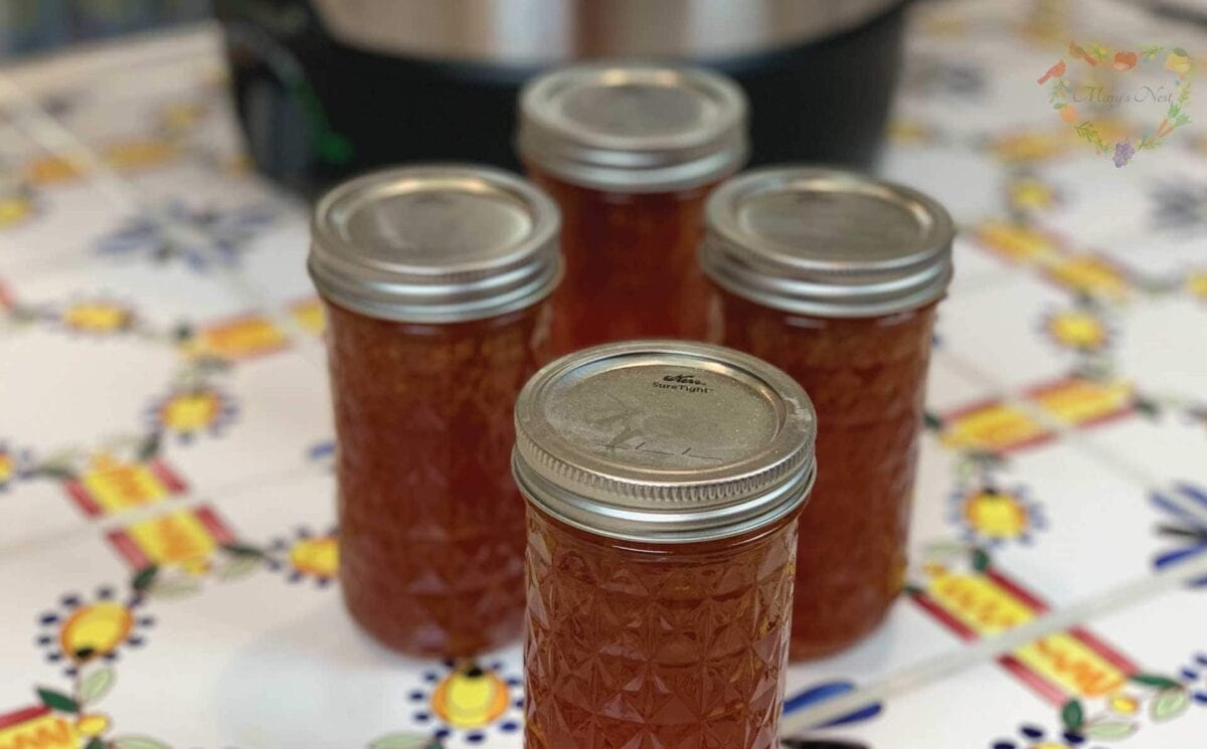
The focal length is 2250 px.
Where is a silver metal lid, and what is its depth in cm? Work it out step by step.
Position in the image: (664, 441)
Endpoints: (517, 436), (811, 446)
Span in pixels = √((811 − 517)² + (446 − 436)²) = 294 px
Real span ≈ 7.2 cm
Depth = focal length × real span / span in pixels = 2250 × 7.2 / 294 = 55.1 cm
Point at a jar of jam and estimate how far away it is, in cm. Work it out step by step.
Position in the image: (433, 393)
Endpoints: (428, 653), (436, 165)
Span in pixels = √((436 − 428)² + (653 − 165)²) = 488 px
Real span ≈ 13.8 cm
Depth = focal length × real span / span in pixels = 2250 × 13.8 / 488 = 63.6 cm
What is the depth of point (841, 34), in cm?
86.9
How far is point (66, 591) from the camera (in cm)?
68.3
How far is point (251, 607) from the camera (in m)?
0.680
